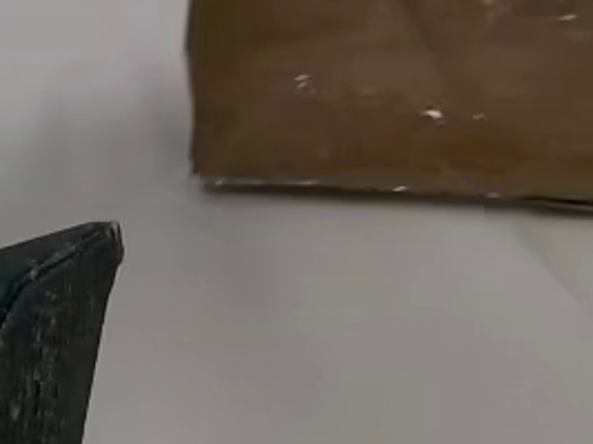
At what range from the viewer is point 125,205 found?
0.416 m

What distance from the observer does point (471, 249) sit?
14.52 inches

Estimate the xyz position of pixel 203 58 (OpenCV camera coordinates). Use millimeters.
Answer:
(-44, -77, 410)

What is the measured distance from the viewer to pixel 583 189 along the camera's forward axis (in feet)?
1.236

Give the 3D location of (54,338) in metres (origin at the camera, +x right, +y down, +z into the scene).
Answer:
(-0.023, 0.011, 0.084)

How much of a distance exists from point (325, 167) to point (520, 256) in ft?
0.322

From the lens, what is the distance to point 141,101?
49.8cm

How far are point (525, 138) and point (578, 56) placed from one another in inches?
1.67

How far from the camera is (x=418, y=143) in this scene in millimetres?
393

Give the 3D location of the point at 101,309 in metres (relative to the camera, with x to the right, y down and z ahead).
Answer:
(-0.022, 0.010, 0.099)

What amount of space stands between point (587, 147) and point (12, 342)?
13.31 inches

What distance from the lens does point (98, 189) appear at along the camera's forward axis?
42.9 cm

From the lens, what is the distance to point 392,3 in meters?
0.391

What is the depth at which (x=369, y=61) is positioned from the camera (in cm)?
39.5

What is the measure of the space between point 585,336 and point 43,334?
0.277 m

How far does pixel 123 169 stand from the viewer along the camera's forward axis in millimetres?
442
